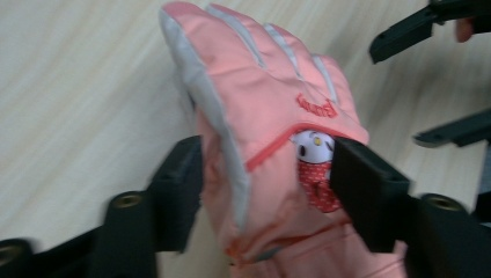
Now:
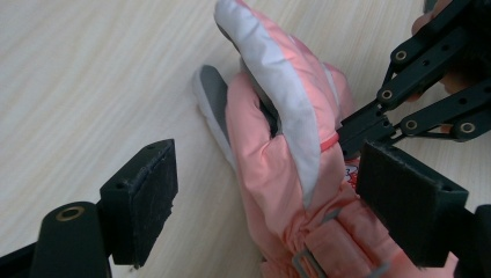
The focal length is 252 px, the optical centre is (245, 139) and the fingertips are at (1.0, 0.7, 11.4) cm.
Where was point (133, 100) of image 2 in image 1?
[106, 93]
